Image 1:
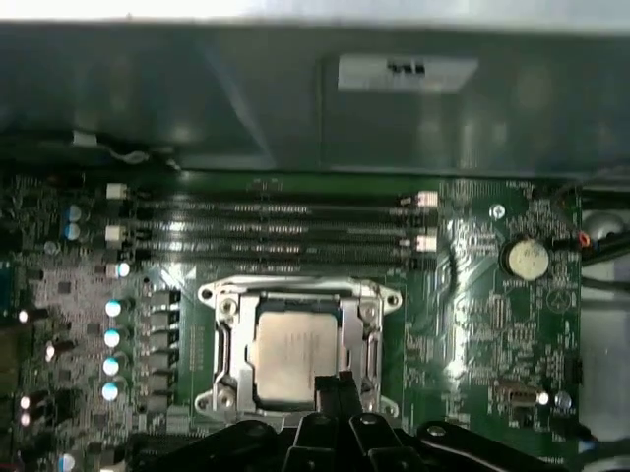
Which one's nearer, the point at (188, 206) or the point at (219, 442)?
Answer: The point at (219, 442)
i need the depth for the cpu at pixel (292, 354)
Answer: 19.0 cm
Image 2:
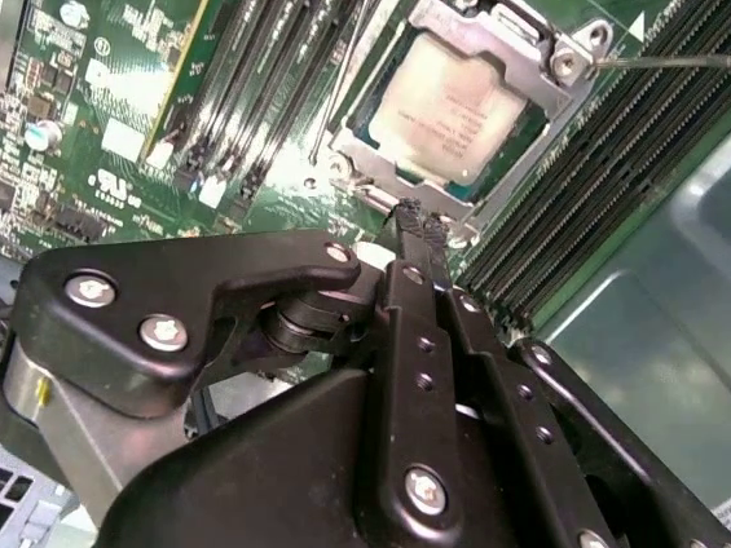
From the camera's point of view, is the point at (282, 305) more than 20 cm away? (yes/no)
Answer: No
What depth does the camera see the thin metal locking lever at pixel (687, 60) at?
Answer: 12.8 cm
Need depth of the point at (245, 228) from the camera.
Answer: 20.4 cm
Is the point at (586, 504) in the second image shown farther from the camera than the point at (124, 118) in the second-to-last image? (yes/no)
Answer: No
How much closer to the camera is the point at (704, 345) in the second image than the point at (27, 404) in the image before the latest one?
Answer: 3.2 cm
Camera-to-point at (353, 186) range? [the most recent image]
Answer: 18.9 cm
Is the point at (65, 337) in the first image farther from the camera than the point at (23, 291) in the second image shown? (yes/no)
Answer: Yes
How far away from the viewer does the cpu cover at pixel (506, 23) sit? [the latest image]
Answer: 16.0 cm
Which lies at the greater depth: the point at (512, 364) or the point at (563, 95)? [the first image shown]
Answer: The point at (512, 364)
